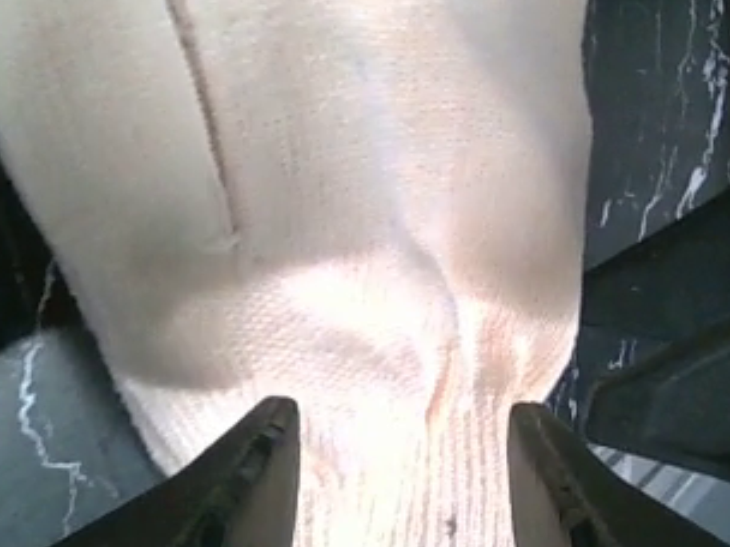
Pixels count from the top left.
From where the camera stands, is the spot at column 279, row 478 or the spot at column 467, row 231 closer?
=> spot at column 279, row 478
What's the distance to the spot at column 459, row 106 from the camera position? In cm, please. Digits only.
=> 18.1
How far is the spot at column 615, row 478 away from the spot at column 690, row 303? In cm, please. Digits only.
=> 14.6
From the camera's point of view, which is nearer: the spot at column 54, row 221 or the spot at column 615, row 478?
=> spot at column 615, row 478
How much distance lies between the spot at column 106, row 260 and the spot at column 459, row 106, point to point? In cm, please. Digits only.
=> 7.3
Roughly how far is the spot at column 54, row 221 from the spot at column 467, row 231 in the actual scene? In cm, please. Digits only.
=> 8.1
